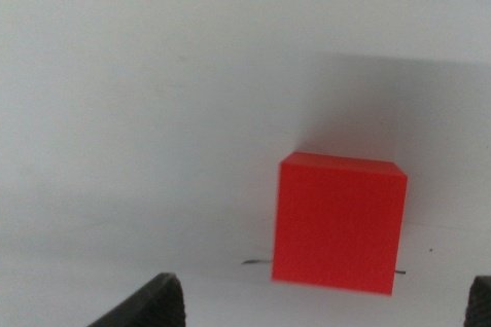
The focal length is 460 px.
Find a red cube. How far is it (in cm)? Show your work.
Location: (341, 193)
Opposite edges: (277, 214), (399, 229)
Apparent span = √((399 − 277)² + (229 − 214)²) = 123 px
Actual span ≈ 4.5 cm
Depth = focal length × actual span / apparent span = 460 × 4.5 / 123 = 16.8 cm
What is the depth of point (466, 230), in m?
0.22
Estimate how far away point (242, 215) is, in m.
0.23
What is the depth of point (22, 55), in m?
0.23
